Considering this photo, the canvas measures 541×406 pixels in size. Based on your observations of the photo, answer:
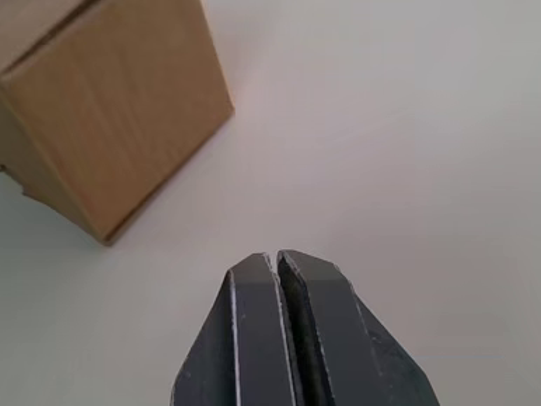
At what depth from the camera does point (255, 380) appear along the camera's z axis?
2.42 inches

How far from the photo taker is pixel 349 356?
6.5 centimetres

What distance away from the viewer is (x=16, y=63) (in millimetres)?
131

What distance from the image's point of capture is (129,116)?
16.1cm

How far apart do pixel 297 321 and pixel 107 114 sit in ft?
0.341

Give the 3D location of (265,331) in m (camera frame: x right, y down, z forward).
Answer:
(-0.001, 0.016, 0.068)

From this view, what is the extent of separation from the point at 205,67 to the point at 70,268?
7.7cm

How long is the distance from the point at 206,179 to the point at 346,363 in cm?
12.0

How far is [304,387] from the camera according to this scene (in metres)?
0.065

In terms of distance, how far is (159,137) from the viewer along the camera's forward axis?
17.3 centimetres

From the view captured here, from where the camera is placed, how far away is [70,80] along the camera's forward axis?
0.469ft

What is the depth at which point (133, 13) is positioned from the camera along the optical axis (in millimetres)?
150

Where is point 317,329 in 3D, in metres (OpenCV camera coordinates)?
(0.006, 0.016, 0.068)

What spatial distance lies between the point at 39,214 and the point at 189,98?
0.220 feet

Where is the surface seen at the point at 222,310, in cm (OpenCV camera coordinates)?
(-0.7, 1.4, 7.2)

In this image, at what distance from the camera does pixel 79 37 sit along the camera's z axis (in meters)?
0.140
